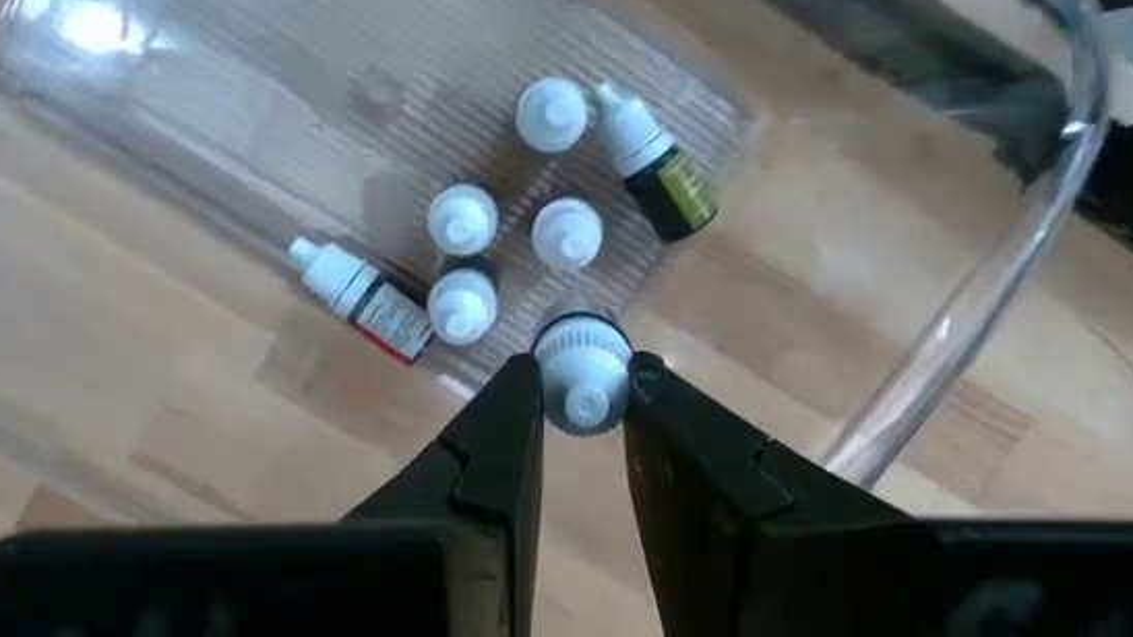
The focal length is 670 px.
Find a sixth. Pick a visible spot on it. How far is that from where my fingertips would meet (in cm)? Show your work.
Where the fingertips would meet: at (582, 382), depth ~ 10.9 cm
Sixth: at (579, 352), depth ~ 10.4 cm
Ahead = object depth - fingertip depth = 10.4 - 10.9 = -0.5 cm
Right of the fingertips ~ -0.1 cm
Down from the fingertips ~ -0.5 cm
Total distance = sqrt(ahead**2 + right**2 + down**2) = sqrt((-0.5)**2 + (-0.1)**2 + (-0.5)**2) = 0.7 cm
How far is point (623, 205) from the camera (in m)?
0.204
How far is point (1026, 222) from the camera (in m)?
0.206
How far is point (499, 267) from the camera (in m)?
0.207
